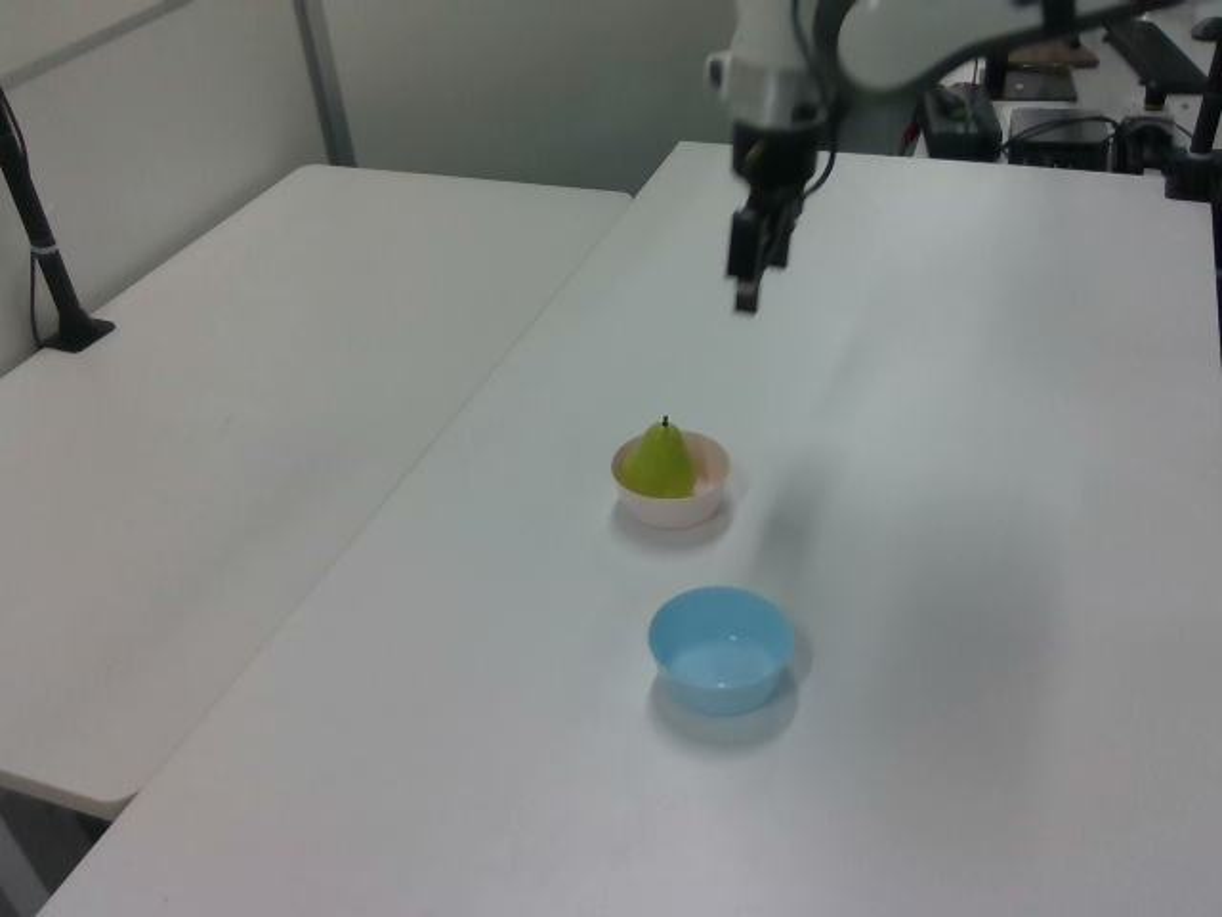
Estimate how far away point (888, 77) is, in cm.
81.8
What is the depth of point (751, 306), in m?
1.04
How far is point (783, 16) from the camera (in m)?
0.90
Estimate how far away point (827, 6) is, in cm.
82.3
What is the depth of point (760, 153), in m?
0.98
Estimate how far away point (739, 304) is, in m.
1.04
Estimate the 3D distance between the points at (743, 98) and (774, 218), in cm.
11.2
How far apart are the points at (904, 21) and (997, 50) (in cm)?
6.9
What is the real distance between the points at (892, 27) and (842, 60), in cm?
4.1
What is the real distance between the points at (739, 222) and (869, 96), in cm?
17.2
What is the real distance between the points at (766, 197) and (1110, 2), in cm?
30.8
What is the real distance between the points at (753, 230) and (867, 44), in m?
0.21
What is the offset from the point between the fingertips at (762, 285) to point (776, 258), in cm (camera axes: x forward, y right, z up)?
2.8, 1.6, 3.0
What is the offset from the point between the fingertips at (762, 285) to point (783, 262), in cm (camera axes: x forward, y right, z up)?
2.7, 2.4, 2.6
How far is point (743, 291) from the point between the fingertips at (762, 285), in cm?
6.0
